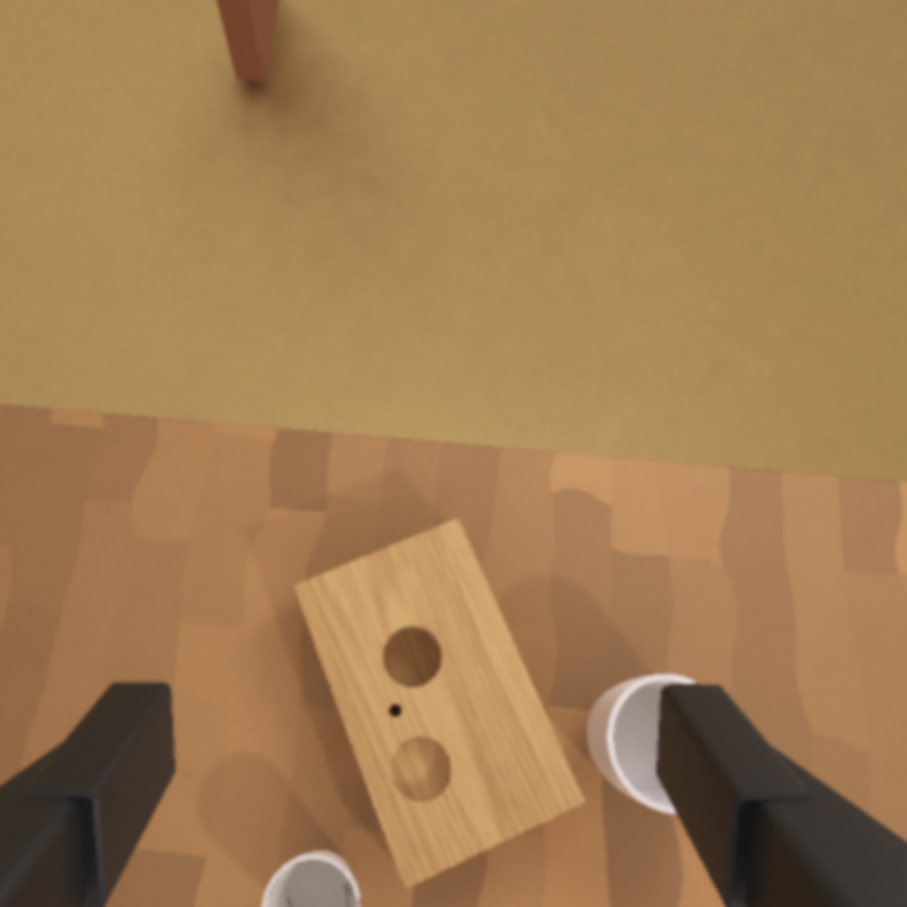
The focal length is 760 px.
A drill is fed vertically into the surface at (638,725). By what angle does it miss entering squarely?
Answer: 0 degrees
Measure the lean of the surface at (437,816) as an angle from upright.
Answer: 90 degrees
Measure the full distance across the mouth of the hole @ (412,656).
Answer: 3 cm
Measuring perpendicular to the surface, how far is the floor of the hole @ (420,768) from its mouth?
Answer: 1 cm
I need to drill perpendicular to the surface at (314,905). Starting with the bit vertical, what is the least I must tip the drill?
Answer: 0 degrees
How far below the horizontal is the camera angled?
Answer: 72 degrees
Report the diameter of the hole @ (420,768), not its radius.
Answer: 3 cm
